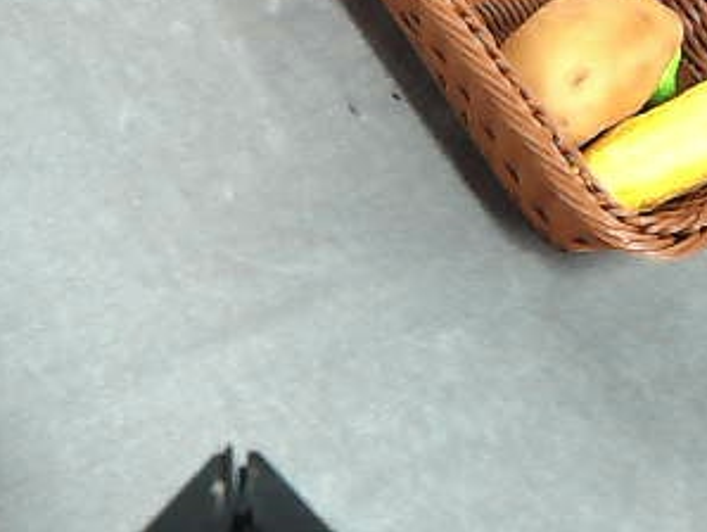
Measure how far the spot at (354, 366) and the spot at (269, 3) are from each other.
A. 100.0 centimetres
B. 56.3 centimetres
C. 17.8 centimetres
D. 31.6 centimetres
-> C.
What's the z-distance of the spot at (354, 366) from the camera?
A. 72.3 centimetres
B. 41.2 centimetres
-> B.
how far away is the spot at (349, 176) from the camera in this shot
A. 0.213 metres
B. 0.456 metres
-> B.
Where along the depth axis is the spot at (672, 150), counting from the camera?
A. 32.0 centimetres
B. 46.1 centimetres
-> B.
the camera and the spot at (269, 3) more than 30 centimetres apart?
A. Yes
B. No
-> A.
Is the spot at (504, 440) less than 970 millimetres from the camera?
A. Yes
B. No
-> A.
